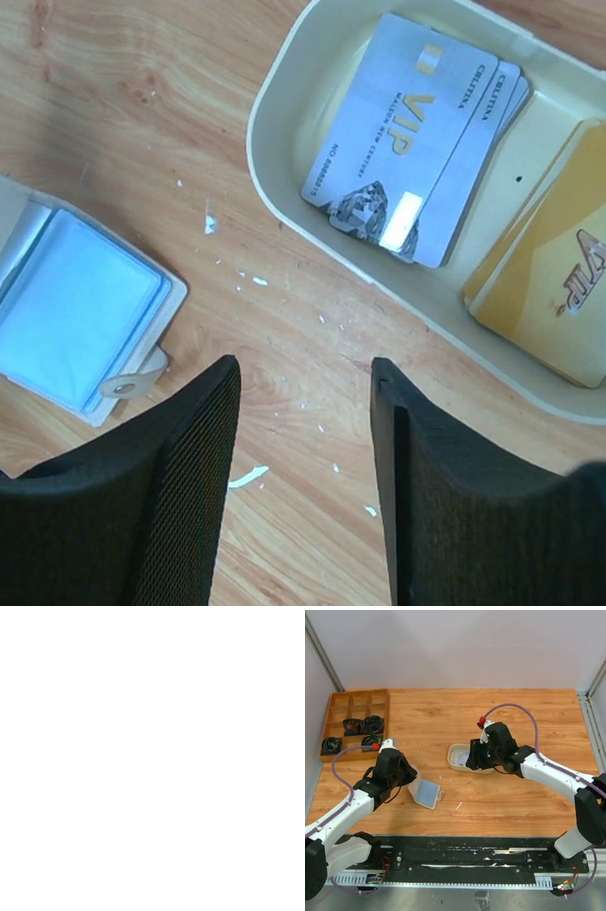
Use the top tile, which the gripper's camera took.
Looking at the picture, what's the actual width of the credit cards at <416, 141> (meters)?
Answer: Approx. 0.07 meters.
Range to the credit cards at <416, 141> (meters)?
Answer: Approx. 0.23 meters.
